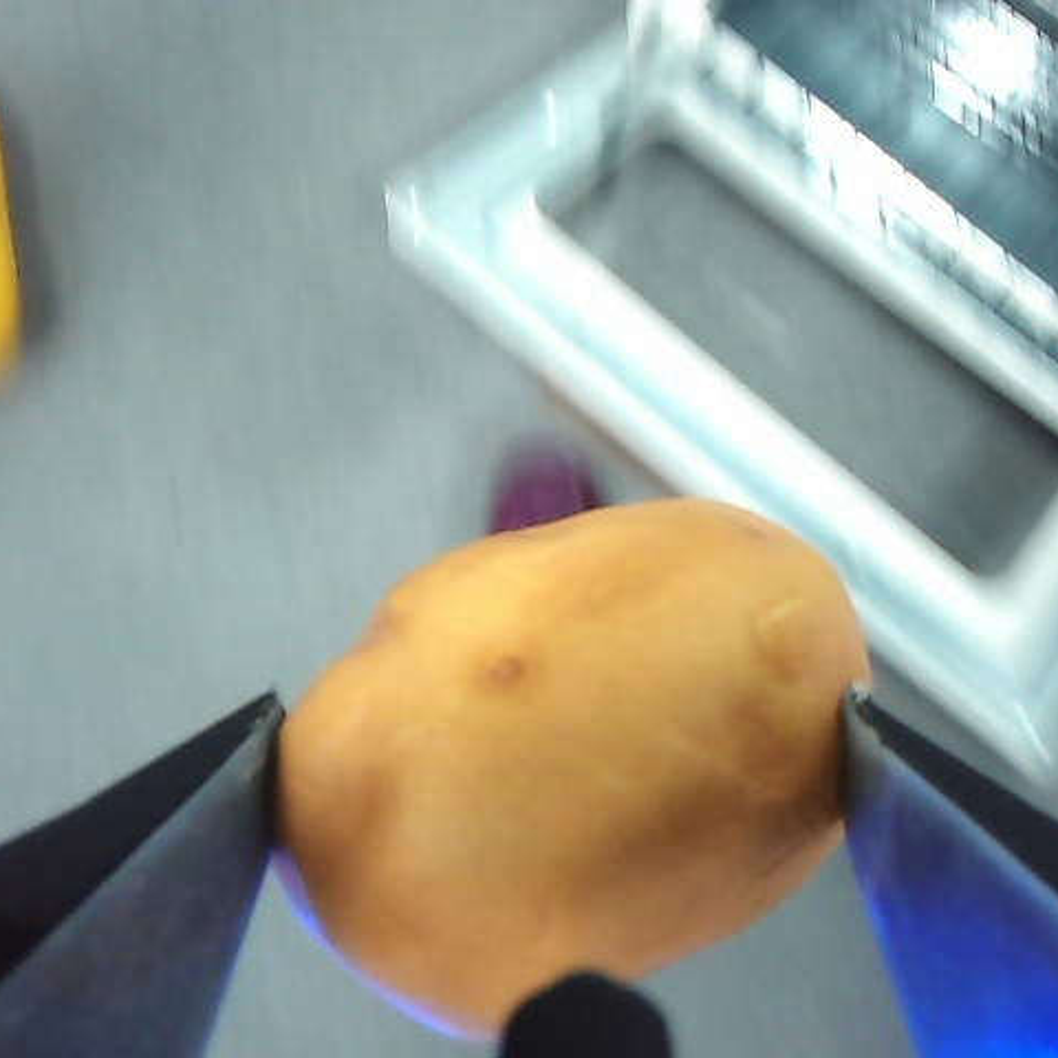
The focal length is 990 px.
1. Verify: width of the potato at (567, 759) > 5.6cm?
yes
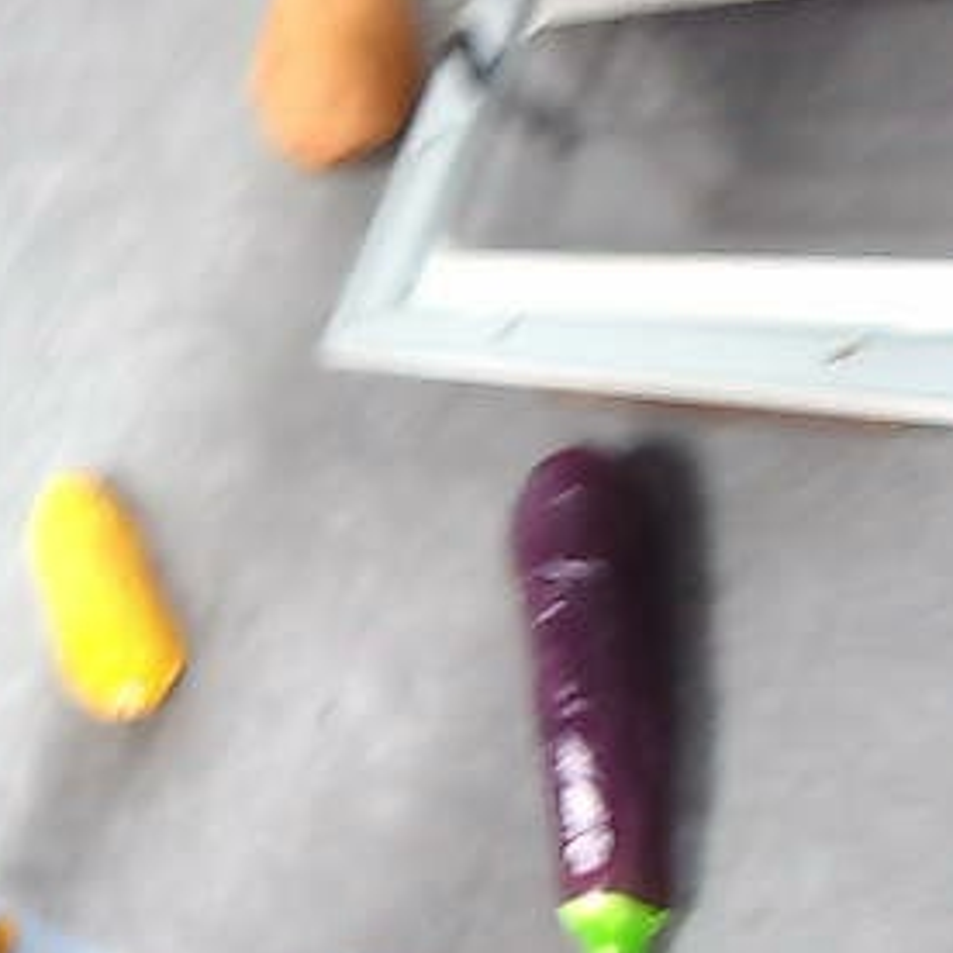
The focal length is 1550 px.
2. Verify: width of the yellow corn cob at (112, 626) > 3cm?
yes
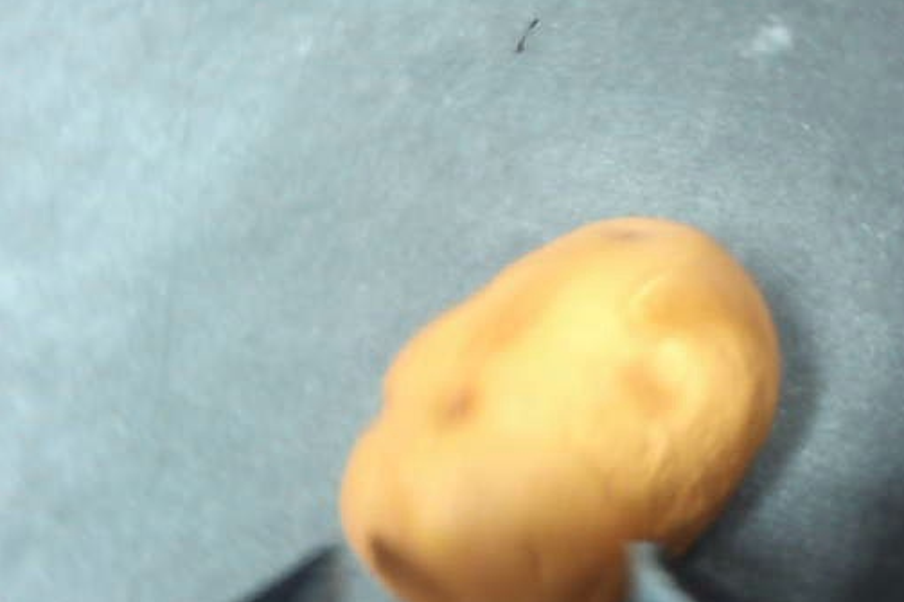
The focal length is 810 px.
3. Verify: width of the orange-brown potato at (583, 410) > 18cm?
no
